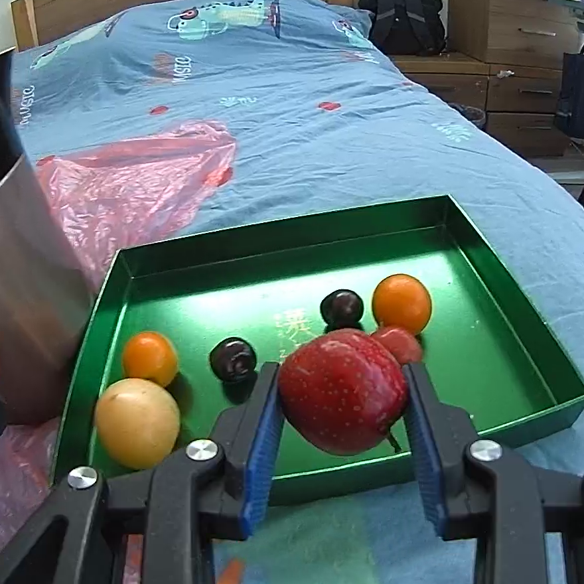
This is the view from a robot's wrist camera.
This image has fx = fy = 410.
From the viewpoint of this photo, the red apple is 0.098 meters away.
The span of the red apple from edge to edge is 0.033 meters.
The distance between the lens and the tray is 0.251 meters.
